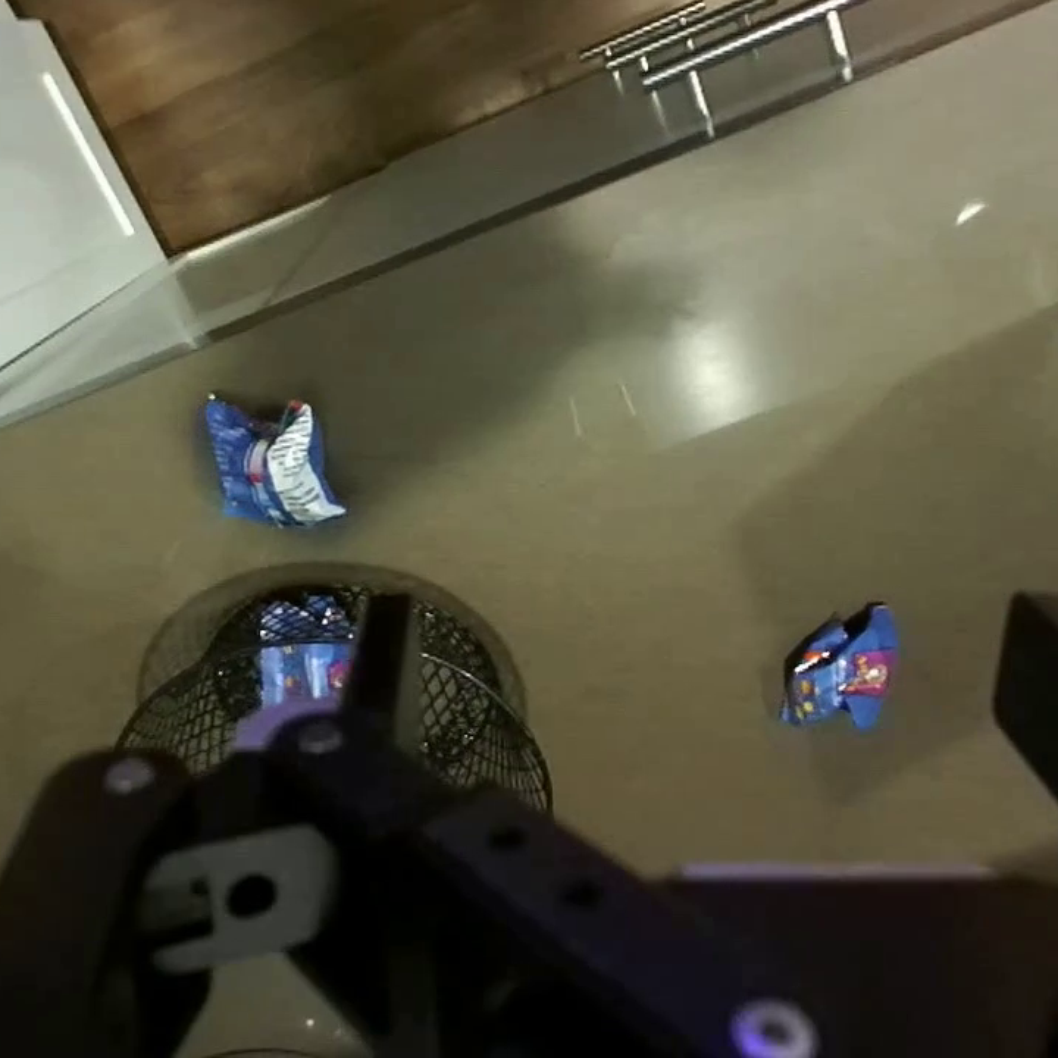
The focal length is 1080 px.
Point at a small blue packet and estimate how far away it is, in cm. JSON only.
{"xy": [268, 453], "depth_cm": 47.7}
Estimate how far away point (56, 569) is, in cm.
54.0
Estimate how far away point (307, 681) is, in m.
0.527
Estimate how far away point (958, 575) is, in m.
0.541
